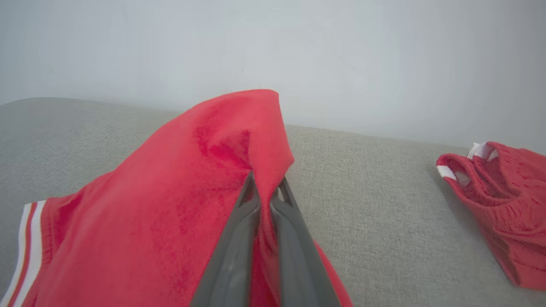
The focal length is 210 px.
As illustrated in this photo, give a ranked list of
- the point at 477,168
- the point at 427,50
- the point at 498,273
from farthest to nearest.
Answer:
the point at 427,50 → the point at 477,168 → the point at 498,273

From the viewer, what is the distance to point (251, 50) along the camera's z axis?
1.313 ft

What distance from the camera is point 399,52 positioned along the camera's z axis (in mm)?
351

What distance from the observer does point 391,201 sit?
20.6cm

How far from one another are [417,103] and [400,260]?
0.36m

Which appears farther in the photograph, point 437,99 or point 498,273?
point 437,99

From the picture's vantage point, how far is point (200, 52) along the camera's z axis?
0.42 metres

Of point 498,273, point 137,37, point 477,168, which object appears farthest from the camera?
point 137,37

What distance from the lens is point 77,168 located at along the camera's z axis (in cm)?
24.6

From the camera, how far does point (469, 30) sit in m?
0.31

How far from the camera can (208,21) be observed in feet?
1.26

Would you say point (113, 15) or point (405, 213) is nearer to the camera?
point (405, 213)

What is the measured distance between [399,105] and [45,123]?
0.66 m

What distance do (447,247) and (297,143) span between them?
19.6 cm

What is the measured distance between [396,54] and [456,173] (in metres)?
0.25

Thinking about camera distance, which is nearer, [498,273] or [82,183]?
[498,273]

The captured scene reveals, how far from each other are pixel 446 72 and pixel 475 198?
0.966 ft

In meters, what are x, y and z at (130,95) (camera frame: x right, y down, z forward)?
(-0.357, -0.193, 0.519)

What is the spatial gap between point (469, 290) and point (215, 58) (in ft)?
1.64

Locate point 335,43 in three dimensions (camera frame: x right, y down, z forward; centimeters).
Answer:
(11.4, -22.8, 36.3)

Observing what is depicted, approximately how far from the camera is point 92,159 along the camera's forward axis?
260 millimetres

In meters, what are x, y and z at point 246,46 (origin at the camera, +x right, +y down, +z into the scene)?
(-0.048, -0.242, 0.398)

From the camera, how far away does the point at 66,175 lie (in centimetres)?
23.7
